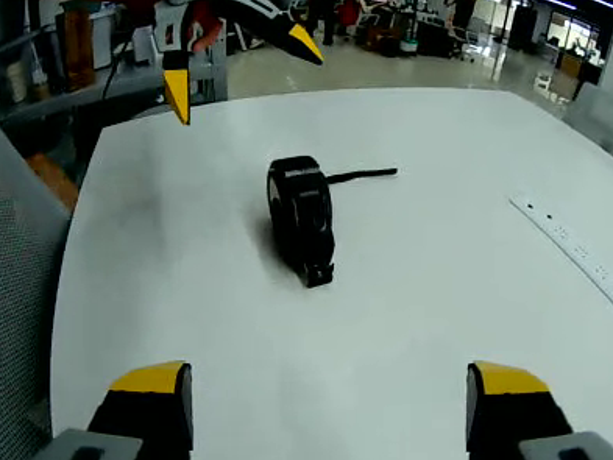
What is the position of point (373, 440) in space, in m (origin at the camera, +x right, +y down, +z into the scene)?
(0.044, 0.148, 0.193)

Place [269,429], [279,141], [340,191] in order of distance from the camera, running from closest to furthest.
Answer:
[269,429]
[340,191]
[279,141]

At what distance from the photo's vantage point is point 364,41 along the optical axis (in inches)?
161.36

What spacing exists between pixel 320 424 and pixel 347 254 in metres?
0.170

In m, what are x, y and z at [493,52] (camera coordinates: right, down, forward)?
(3.152, -3.012, 4.329)

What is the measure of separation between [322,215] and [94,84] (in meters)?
1.014

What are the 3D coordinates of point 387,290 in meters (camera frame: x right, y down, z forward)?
(0.074, 0.057, 0.293)

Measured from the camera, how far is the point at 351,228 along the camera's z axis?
354 mm

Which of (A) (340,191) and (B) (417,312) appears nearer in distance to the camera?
(B) (417,312)

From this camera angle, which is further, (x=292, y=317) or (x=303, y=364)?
(x=292, y=317)

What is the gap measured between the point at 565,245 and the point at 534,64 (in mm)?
5806

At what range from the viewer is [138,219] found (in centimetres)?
34.8

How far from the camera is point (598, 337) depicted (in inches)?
9.25

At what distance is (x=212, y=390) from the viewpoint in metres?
0.216

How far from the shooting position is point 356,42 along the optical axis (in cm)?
427.1

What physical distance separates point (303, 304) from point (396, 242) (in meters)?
0.127

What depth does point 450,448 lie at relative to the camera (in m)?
0.183

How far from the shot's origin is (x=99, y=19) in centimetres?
78.4

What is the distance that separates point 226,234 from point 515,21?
650.3cm

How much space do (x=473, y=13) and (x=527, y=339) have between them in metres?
6.295

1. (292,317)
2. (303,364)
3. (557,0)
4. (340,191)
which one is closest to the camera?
(303,364)

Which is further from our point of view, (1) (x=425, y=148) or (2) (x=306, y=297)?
(1) (x=425, y=148)

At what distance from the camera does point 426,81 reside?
315.2 centimetres
